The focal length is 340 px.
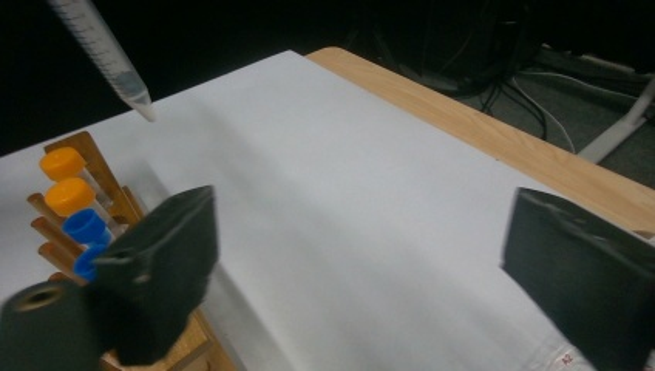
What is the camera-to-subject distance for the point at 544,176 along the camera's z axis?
37.2 cm

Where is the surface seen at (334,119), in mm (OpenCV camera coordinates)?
(10, -85, 437)

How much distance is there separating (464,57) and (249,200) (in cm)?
143.0

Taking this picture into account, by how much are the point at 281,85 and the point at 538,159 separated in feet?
1.174

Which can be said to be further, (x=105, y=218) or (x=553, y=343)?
(x=553, y=343)

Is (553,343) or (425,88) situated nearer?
(553,343)

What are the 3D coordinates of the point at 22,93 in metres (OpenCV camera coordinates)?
(-0.613, -0.184, 0.672)

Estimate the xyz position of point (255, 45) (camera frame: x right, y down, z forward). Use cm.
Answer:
(-23.7, -46.5, 111.8)

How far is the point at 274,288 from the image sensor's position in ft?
0.896

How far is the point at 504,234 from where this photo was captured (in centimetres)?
29.7

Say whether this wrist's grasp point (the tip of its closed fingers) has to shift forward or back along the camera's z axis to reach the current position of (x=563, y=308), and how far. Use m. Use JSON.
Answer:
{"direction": "back", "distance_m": 0.041}

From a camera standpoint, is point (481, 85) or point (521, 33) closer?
point (521, 33)

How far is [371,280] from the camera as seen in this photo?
27.3 cm

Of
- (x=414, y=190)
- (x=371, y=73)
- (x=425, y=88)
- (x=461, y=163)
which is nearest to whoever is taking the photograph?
(x=414, y=190)

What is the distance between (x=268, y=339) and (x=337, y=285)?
6.6 cm

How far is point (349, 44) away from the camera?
1.545 meters

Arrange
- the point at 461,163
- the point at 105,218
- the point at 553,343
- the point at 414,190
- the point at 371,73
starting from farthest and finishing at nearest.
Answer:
1. the point at 371,73
2. the point at 461,163
3. the point at 414,190
4. the point at 553,343
5. the point at 105,218

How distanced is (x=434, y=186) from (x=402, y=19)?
4.476 ft

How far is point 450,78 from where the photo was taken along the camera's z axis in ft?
5.091

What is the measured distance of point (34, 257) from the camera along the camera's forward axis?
306 millimetres

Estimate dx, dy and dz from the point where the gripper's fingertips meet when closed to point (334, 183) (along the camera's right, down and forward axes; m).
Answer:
(-0.001, -0.008, 0.243)

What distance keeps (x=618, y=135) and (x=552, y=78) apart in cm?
53.4

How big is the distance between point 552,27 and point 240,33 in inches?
68.71

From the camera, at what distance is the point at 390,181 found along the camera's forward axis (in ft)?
1.154

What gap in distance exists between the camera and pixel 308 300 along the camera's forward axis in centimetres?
26.4

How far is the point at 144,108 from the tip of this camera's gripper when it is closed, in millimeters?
166

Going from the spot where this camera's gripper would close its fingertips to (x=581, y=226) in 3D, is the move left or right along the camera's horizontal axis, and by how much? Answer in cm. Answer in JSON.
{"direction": "right", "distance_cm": 4.3}
